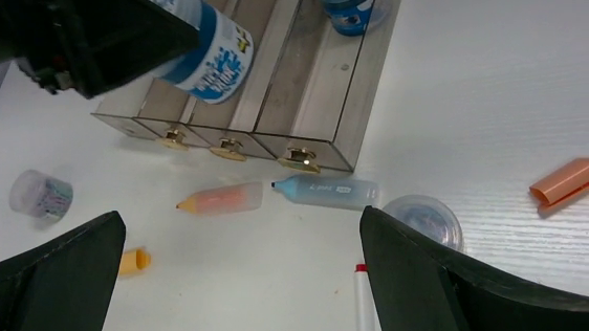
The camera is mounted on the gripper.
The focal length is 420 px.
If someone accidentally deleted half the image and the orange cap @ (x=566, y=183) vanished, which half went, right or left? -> right
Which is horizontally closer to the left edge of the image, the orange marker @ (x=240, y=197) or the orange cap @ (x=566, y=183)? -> the orange marker
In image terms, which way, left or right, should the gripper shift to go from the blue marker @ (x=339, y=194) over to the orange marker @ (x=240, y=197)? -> left
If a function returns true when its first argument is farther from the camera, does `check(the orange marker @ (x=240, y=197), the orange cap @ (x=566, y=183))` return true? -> yes
